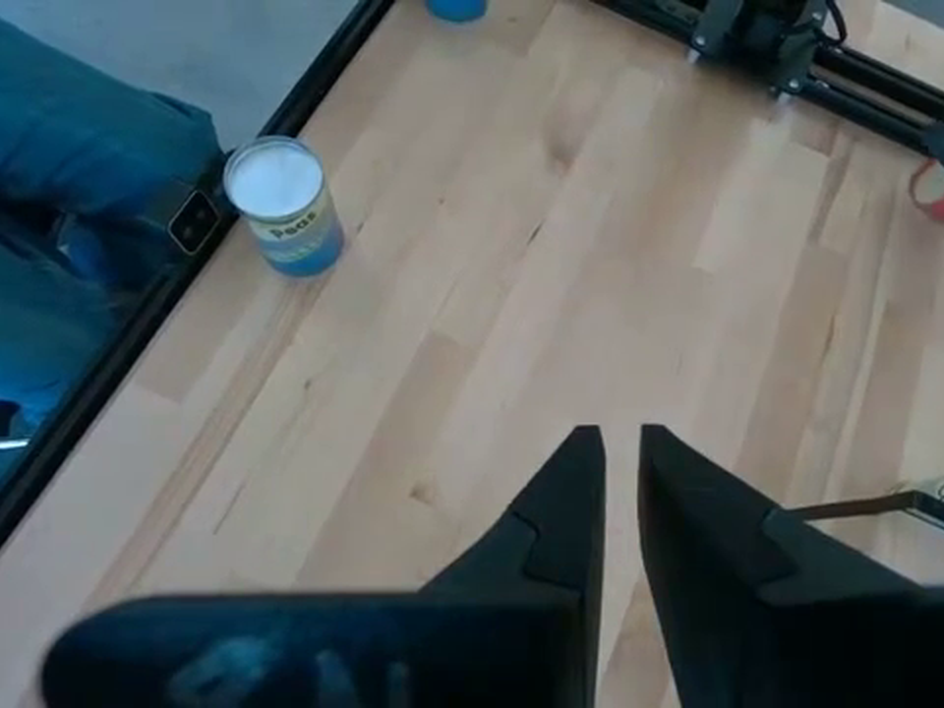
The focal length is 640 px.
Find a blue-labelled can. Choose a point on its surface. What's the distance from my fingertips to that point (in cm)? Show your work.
Where the fingertips would meet: at (622, 460), depth ≈ 10.9 cm
Blue-labelled can: at (276, 183), depth ≈ 46.0 cm
Ahead = object depth − fingertip depth = 46.0 − 10.9 = 35.1 cm
Right of the fingertips ≈ -21.5 cm
Down from the fingertips ≈ -13.8 cm
Total distance = √(ahead² + right² + down²) = √(35.1² + (-21.5)² + (-13.8)²) = 43.4 cm
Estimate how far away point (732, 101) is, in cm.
67.1
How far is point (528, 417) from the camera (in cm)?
52.8
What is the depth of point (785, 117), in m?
0.676
